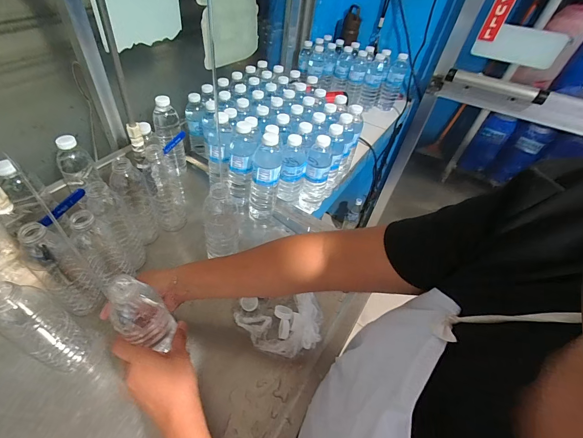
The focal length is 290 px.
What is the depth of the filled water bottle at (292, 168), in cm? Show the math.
Edges: (298, 134), (288, 204)
True size ~ 16.9 cm
Apparent size = sqrt((298 - 288)**2 + (204 - 134)**2) = 71 px
Depth = focal length * true size / apparent size = 290 * 16.9 / 71 = 69.0 cm
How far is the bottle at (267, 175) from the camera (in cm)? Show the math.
Edges: (272, 132), (258, 220)
True size ~ 19.5 cm
Apparent size = sqrt((272 - 258)**2 + (220 - 132)**2) = 89 px
Depth = focal length * true size / apparent size = 290 * 19.5 / 89 = 63.5 cm
